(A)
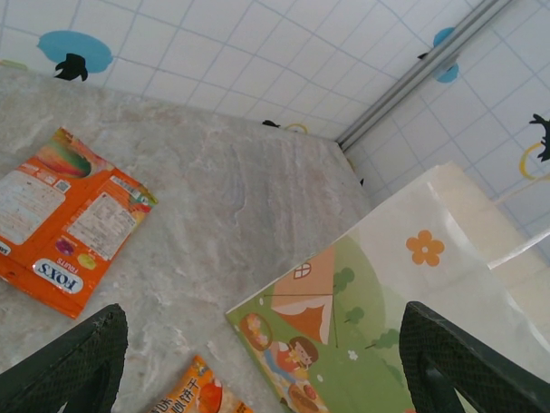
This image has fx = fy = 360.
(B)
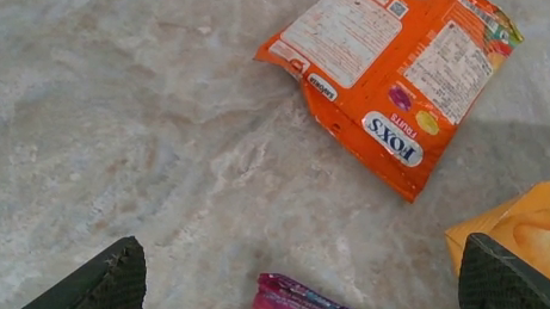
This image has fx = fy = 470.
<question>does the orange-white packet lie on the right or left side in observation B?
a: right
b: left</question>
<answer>a: right</answer>
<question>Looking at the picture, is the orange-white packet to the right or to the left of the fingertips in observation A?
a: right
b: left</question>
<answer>b: left</answer>
